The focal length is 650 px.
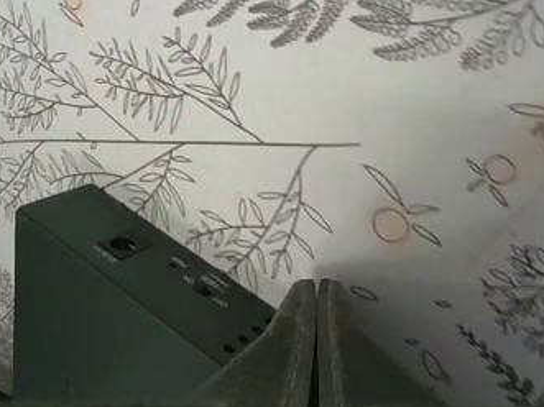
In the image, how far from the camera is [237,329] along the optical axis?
0.155 metres

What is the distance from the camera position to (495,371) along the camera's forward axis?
0.428 ft

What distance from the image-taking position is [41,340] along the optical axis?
19.1 cm

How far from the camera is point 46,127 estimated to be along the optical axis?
202 millimetres

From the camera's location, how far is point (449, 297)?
132 millimetres

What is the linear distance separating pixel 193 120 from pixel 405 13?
63mm

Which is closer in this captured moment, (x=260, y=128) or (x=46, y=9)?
(x=260, y=128)

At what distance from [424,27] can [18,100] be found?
0.454ft

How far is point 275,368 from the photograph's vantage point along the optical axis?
94 millimetres

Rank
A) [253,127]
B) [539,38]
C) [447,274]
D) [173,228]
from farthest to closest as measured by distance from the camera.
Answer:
[173,228], [253,127], [447,274], [539,38]

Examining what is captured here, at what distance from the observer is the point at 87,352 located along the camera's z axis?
6.93 inches

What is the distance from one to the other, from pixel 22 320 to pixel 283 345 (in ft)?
0.387

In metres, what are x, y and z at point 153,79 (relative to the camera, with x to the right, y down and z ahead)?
(-0.030, -0.031, 0.167)

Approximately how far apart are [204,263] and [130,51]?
0.191 ft

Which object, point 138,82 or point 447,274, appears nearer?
point 447,274

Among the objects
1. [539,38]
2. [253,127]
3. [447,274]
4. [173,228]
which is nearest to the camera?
[539,38]

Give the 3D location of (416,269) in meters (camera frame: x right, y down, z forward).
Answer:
(0.031, 0.014, 0.135)

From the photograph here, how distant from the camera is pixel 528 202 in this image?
0.116 m

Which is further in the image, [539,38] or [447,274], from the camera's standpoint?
[447,274]

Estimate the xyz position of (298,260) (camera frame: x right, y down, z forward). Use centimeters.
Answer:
(0.6, 1.4, 15.5)

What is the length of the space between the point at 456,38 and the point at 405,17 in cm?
1.1

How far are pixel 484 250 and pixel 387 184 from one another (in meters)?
0.024

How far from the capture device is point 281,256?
15.8 centimetres
